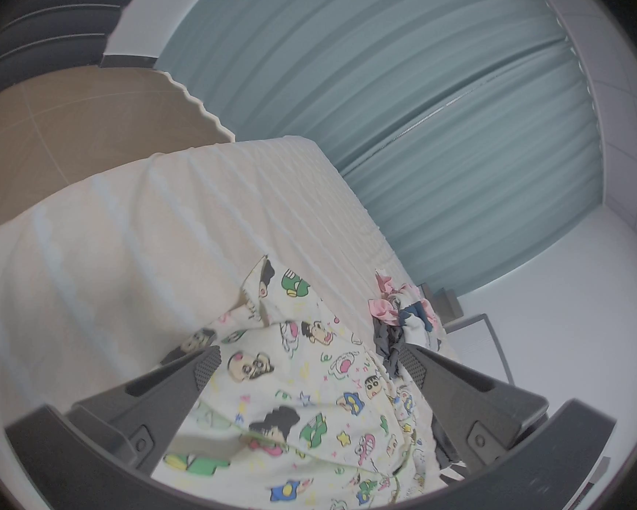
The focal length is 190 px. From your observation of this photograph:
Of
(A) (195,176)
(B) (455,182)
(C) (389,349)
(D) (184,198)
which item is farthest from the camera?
(B) (455,182)

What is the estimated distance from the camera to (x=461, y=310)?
158.1 centimetres

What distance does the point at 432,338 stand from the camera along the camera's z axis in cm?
50.0

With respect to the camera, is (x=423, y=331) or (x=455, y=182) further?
(x=455, y=182)

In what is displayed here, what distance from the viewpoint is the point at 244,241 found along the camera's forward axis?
0.855 ft

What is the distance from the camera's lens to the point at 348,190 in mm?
1012

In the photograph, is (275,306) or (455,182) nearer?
(275,306)

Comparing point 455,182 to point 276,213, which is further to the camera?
point 455,182

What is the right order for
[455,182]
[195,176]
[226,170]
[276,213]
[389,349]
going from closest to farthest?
1. [195,176]
2. [226,170]
3. [276,213]
4. [389,349]
5. [455,182]

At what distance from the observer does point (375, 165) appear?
1.119m

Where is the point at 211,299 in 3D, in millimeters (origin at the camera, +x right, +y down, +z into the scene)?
(-114, 48, 183)

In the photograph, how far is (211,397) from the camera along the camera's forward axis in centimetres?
12.7

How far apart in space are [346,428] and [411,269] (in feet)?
5.226

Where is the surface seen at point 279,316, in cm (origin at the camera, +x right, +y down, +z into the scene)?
(-5.2, 8.2, 24.5)

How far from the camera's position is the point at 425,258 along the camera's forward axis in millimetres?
1504

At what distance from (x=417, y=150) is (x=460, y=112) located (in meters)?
0.375

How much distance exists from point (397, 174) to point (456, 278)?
3.920 ft

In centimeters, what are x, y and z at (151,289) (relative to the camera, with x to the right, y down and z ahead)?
(-15.2, 3.2, 13.6)

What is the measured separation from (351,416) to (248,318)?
8.61 inches

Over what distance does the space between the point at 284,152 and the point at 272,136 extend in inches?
28.58

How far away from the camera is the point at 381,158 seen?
1090 millimetres

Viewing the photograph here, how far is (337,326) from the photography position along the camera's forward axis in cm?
33.2

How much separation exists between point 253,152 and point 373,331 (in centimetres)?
51.9
